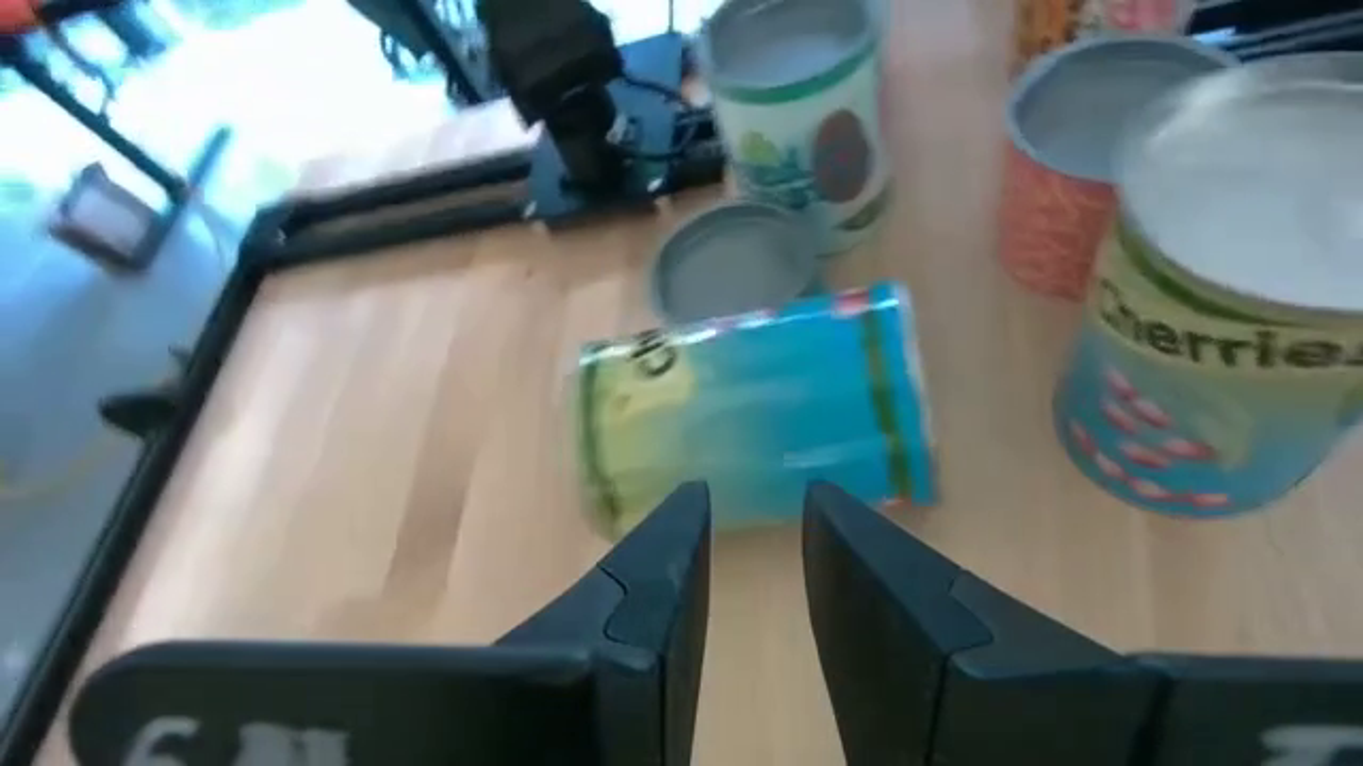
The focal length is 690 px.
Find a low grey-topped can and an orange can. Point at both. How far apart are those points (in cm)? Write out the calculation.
Low grey-topped can: pixel (735, 264), depth ~ 26.7 cm
Orange can: pixel (1063, 171), depth ~ 20.5 cm
Gap in the image plane ~ 9.6 cm
Depth gap = 26.7 - 20.5 = 6.2 cm
Straight-line distance = sqrt(gap in the image plane**2 + depth gap**2) = sqrt(9.6**2 + 6.2**2) = 11.4 cm
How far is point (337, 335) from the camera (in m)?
0.61
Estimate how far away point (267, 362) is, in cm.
62.1
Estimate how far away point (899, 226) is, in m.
0.28
